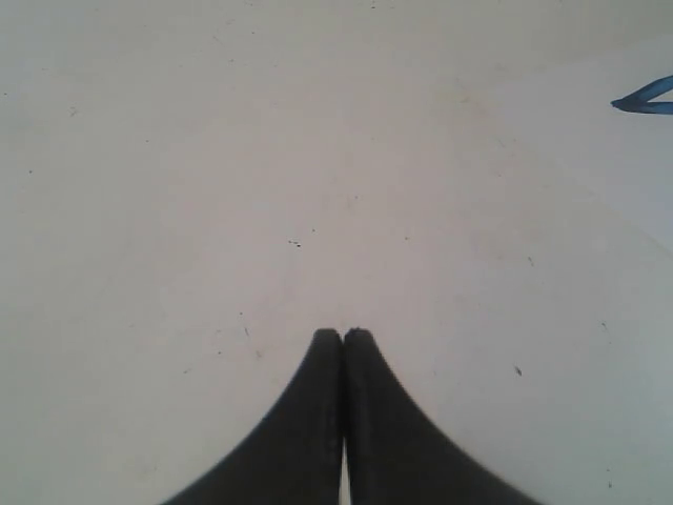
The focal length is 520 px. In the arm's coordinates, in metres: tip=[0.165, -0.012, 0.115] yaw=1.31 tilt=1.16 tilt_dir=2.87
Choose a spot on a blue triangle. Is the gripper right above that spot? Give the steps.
Blue triangle: pixel (647, 97)
Where the gripper would land: below the image
Gap right in the image ≈ 0.258 m
Gap up in the image ≈ 0.321 m
Image right, in the arm's axes = (cos(yaw), sin(yaw)) = (cos(1.31), sin(1.31)) = (0.258, 0.966)
Image up, in the arm's axes = (-sin(yaw), cos(yaw)) = (-0.966, 0.258)
Move = gap right × image right + gap up × image up = 0.258 × (0.258, 0.966) + 0.321 × (-0.966, 0.258) = (-0.244, 0.332) m
Goal = tip + move = (0.165, -0.012) + (-0.244, 0.332) = (-0.079, 0.320) m
Distance to move = √((-0.244)² + 0.332²) = 0.412 m
Lined up (within 0.02 m)? 0.412 ≥ 0.02, so no
